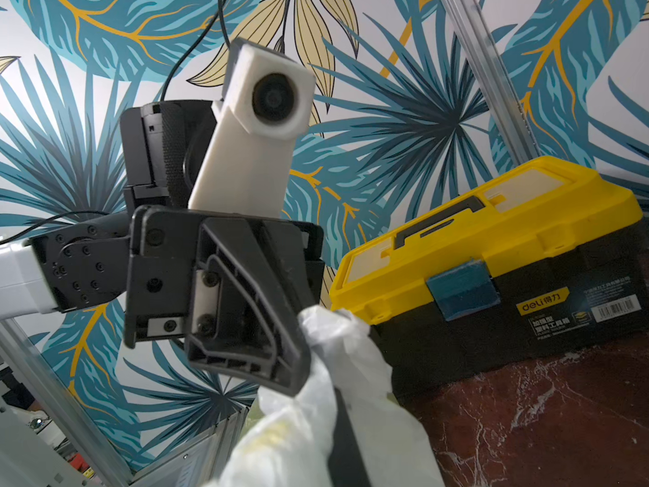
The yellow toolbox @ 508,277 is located 32 centimeters from the end effector's fingertips.
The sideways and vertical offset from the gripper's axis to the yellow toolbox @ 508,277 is 21 centimeters to the right and 11 centimeters down.
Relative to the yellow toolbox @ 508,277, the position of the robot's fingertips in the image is lower.
